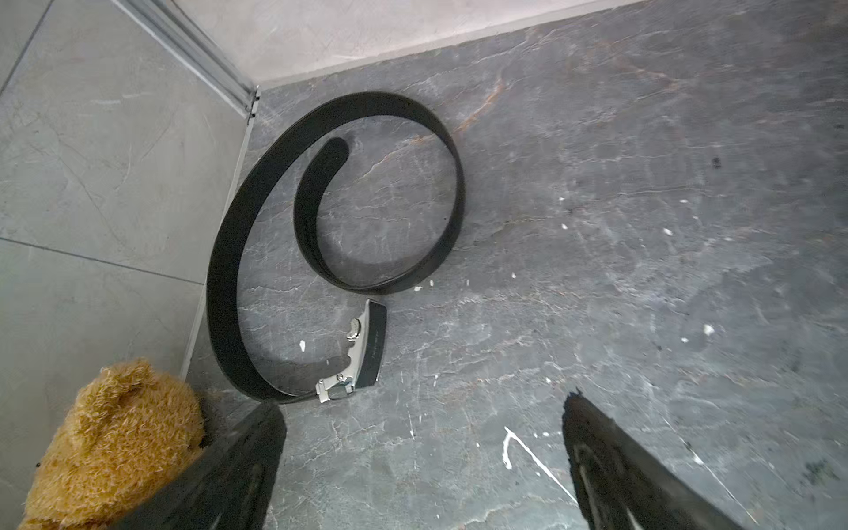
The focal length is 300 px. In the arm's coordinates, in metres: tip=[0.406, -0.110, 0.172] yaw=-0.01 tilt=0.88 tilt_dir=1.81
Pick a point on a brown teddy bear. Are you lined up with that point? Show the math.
Brown teddy bear: at (115, 435)
Where the gripper would land if lowered straight down: (478, 397)
Offset right in the image ≈ -0.265 m
Offset up in the image ≈ -0.024 m
Image right, in the arm's axes = (cos(yaw), sin(yaw)) = (cos(-0.01), sin(-0.01)) = (1.000, -0.010)
Image up, in the arm's axes = (-sin(yaw), cos(yaw)) = (0.010, 1.000)
Move = offset right · image right + offset up · image up = -0.265 · (1.000, -0.010) + (-0.024) · (0.010, 1.000) = (-0.265, -0.021) m
New position = tip + move = (0.406, -0.110) + (-0.265, -0.021) = (0.141, -0.131) m
Length of the move = √((-0.265)² + (-0.021)²) = 0.266 m
Lined up (within 0.02 m)? 0.266 ≥ 0.02, so no
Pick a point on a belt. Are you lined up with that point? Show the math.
Belt: at (229, 239)
Where the gripper would land if lowered straight down: (478, 397)
Offset right in the image ≈ -0.280 m
Offset up in the image ≈ 0.158 m
Image right, in the arm's axes = (cos(yaw), sin(yaw)) = (cos(-0.01), sin(-0.01)) = (1.000, -0.010)
Image up, in the arm's axes = (-sin(yaw), cos(yaw)) = (0.010, 1.000)
Move = offset right · image right + offset up · image up = -0.280 · (1.000, -0.010) + 0.158 · (0.010, 1.000) = (-0.278, 0.161) m
New position = tip + move = (0.406, -0.110) + (-0.278, 0.161) = (0.128, 0.051) m
Length of the move = √((-0.278)² + 0.161²) = 0.321 m
Lined up (within 0.02 m)? 0.321 ≥ 0.02, so no
